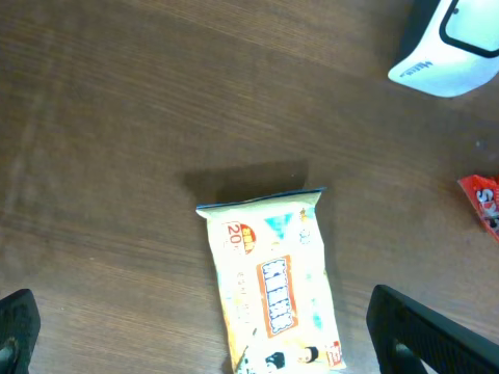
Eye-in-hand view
Check the distance from my fingertips to the packet at column 265, row 240.

26.1cm

Which way is the white scanner from the fingertips, left or right, and how far?

25.3cm right

Operator here: in the gripper camera, should I jog up or down to aim at the white scanner?

up

